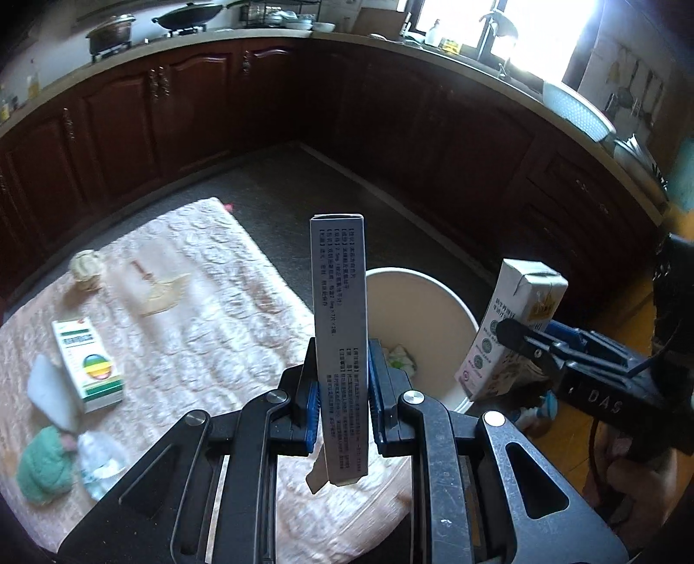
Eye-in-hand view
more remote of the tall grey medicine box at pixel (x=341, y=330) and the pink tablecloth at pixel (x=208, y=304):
The pink tablecloth.
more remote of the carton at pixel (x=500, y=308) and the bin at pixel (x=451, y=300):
The bin.
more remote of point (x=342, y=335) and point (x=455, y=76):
Point (x=455, y=76).
